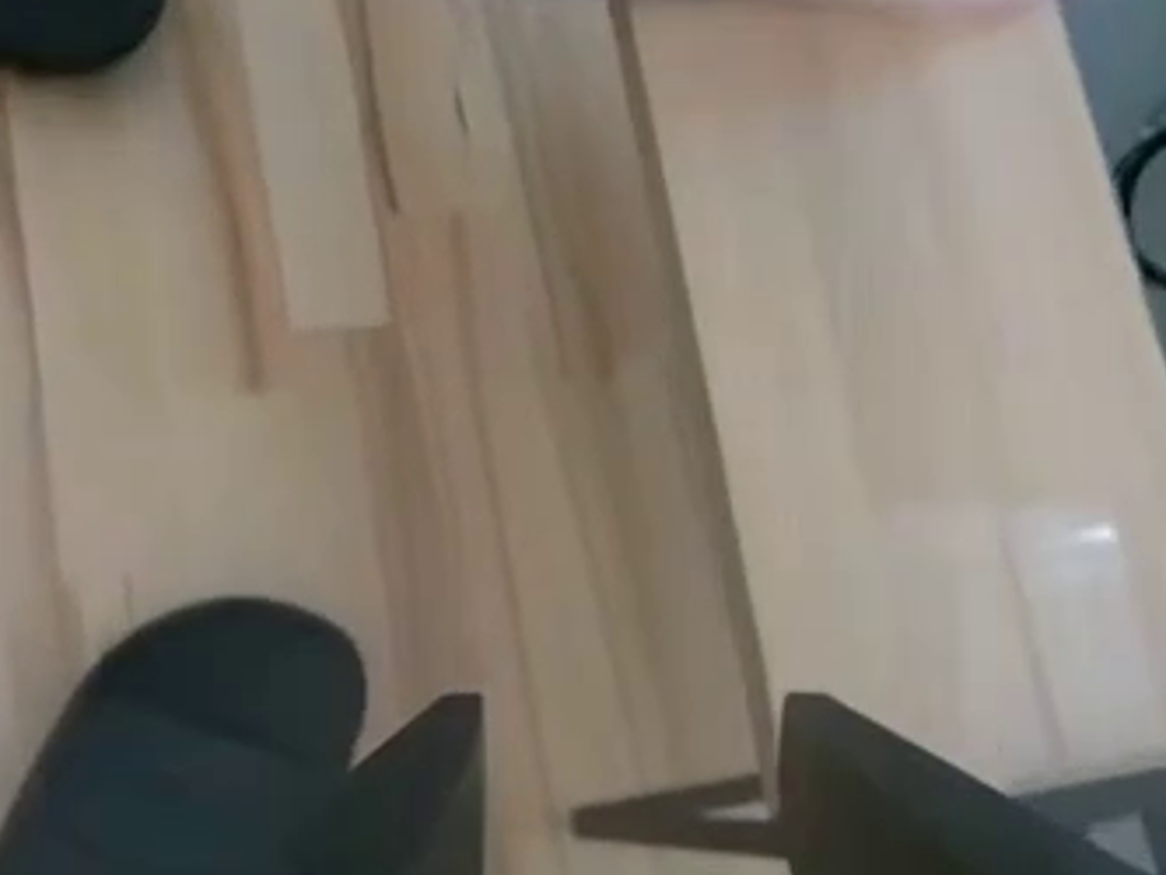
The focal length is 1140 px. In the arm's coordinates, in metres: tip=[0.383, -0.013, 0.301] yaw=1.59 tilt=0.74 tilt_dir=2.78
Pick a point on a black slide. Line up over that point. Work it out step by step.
Black slide: at (187, 789)
Where the gripper would land: (277, 859)
Offset right in the picture ≈ -0.034 m
Offset up in the picture ≈ 0.017 m
Picture right, in the arm's axes = (cos(yaw), sin(yaw)) = (cos(1.59), sin(1.59)) = (-0.019, 1.000)
Picture up, in the arm's axes = (-sin(yaw), cos(yaw)) = (-1.000, -0.019)
Move = offset right × picture right + offset up × picture up = -0.034 × (-0.019, 1.000) + 0.017 × (-1.000, -0.019) = (-0.016, -0.034) m
New position = tip + move = (0.383, -0.013) + (-0.016, -0.034) = (0.367, -0.047) m
Length of the move = √((-0.016)² + (-0.034)²) = 0.038 m
Lined up before the move (within 0.02 m)? 0.038 ≥ 0.02, so no
